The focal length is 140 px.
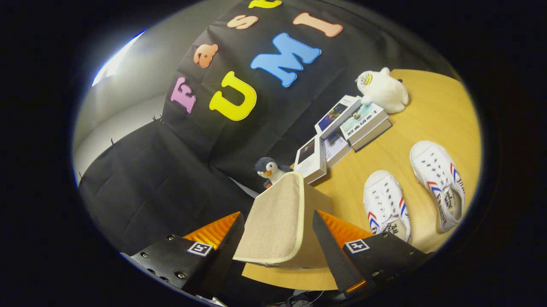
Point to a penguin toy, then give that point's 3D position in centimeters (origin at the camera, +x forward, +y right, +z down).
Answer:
(269, 170), at (61.8, -3.6, 6.0)

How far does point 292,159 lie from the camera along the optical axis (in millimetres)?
1004

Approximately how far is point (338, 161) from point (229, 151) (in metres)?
0.869

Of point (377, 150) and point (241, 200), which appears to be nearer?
point (377, 150)

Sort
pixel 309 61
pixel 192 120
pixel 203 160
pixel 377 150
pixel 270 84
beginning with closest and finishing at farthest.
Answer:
pixel 377 150, pixel 309 61, pixel 270 84, pixel 192 120, pixel 203 160

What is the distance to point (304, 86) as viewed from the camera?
2.278 ft

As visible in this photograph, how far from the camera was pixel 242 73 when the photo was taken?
2.328 feet

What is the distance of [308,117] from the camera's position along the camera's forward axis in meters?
0.804

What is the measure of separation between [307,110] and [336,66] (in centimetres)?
37.0

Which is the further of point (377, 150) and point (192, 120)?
point (192, 120)

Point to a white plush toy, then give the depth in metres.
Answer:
[382,89], 0.297 metres

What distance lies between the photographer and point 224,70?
0.707 metres

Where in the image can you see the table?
(427,115)

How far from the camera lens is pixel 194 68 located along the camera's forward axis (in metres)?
0.712

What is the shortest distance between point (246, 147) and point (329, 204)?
80.6 cm

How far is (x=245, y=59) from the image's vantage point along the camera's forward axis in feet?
2.102

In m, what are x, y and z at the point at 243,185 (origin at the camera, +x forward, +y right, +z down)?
(1.260, -0.320, 0.286)

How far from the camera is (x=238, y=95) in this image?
0.808m

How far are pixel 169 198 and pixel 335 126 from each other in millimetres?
1108

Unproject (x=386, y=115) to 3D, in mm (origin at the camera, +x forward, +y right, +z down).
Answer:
(314, 332, -154)
